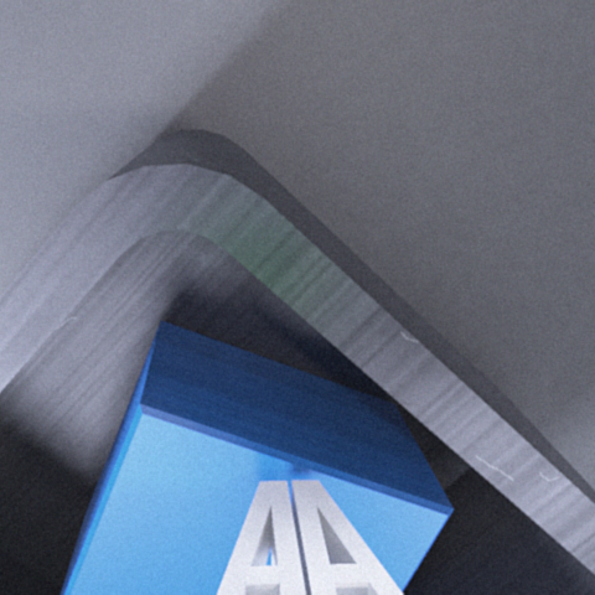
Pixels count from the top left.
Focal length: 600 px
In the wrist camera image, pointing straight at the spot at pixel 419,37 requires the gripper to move up.
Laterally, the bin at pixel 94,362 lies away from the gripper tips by 1.7 inches left.
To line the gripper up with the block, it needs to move 0.5 inches left.
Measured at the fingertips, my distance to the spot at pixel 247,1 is 4.0 inches.
